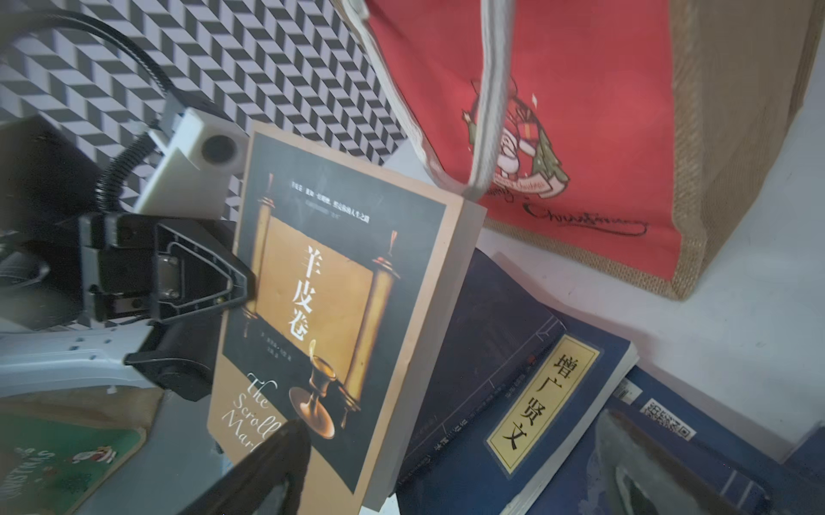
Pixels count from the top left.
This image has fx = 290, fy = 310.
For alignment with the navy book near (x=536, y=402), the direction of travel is right.
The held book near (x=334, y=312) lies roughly 80 millimetres from the fingertips.
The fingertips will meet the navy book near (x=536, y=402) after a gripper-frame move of 70 millimetres right, 74 millimetres down and 73 millimetres forward.
